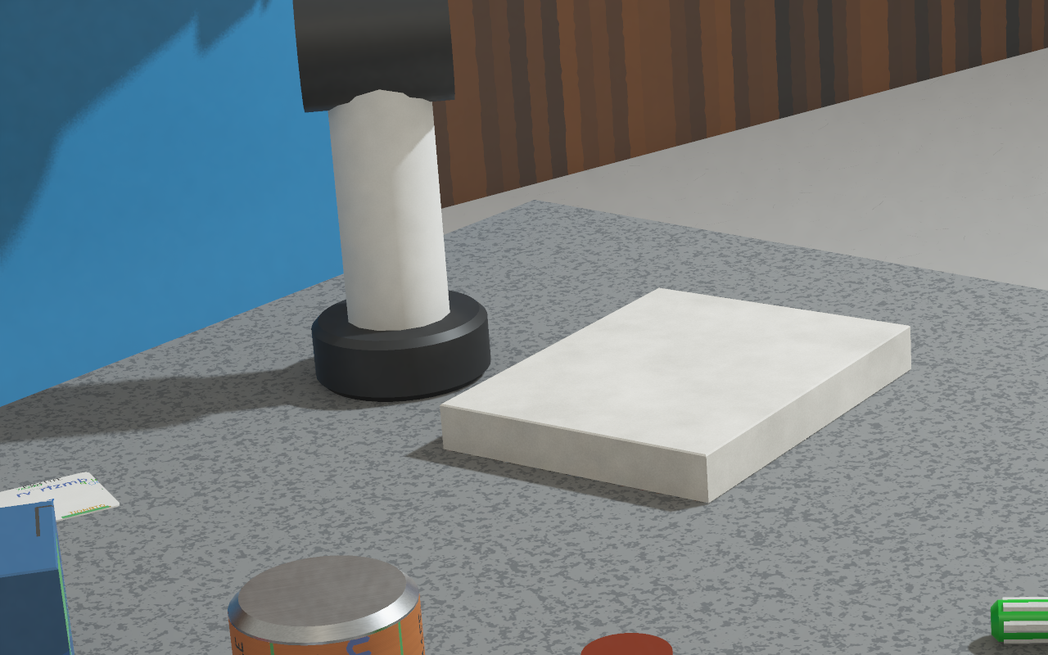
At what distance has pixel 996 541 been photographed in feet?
3.971

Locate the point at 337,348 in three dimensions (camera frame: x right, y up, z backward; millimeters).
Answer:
(-100, -11, -1438)

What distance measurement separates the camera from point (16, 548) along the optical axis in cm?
105.7

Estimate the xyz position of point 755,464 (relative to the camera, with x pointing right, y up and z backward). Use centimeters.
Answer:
(11.3, -6.7, -130.5)

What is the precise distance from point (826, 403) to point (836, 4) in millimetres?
3470

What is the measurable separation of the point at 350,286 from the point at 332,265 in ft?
1.195

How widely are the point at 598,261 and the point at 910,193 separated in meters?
2.654

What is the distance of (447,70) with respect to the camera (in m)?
1.393

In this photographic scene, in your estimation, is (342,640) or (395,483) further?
(395,483)

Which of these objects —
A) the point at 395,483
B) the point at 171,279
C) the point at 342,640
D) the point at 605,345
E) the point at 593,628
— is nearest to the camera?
the point at 342,640

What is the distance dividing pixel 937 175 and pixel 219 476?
10.162 feet

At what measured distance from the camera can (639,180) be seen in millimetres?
4418

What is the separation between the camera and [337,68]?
4.551 ft

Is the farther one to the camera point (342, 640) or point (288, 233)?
point (288, 233)

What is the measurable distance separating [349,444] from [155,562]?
159 millimetres

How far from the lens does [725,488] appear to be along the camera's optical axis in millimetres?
1285

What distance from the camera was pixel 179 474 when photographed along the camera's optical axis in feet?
4.463

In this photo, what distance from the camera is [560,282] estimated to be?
1615mm

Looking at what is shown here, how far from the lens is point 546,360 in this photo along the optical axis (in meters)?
1.408

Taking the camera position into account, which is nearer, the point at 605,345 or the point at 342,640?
the point at 342,640

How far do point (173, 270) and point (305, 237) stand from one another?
117 mm

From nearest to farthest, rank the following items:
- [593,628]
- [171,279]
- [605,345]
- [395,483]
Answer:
[593,628] < [395,483] < [605,345] < [171,279]

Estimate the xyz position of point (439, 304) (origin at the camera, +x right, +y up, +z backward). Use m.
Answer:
(-0.046, 0.013, -1.451)
